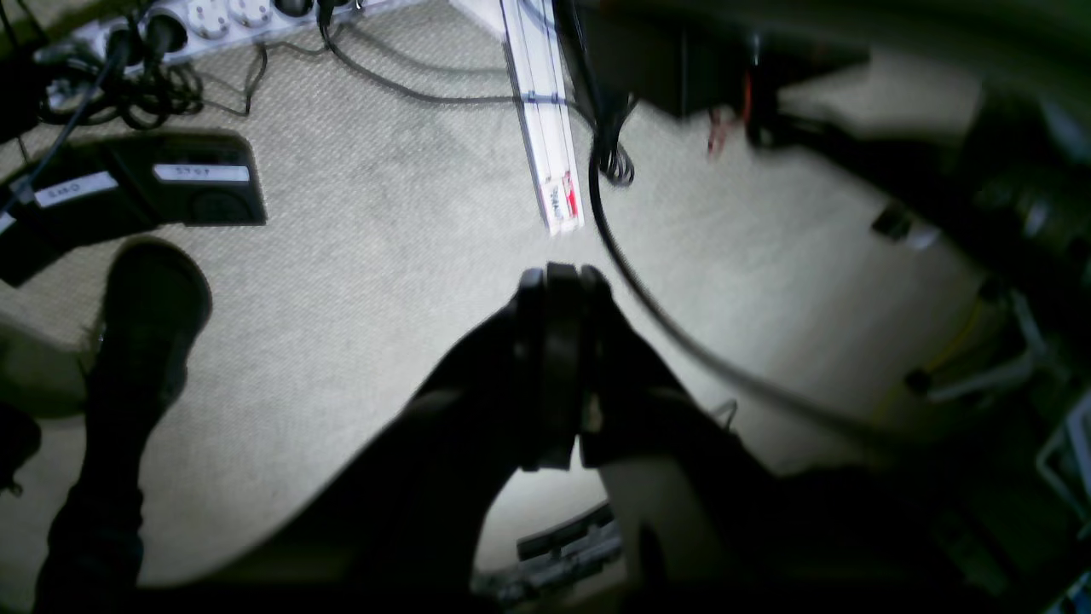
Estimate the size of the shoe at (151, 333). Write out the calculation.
Actual size ≈ 30.2 cm
Edges: (131, 433), (169, 245)
Apparent size = √((169 - 131)² + (433 - 245)²) = 192 px
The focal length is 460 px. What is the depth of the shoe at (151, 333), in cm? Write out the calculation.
Distance from the camera = focal length × actual size / apparent size = 460 × 30.2 / 192 = 72.4 cm
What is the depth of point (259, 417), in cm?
101.4
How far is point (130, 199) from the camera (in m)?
0.668
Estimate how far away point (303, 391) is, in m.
1.007
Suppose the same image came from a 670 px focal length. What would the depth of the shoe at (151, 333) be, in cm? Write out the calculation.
Distance from the camera = focal length × actual size / apparent size = 670 × 30.2 / 192 = 105.4 cm
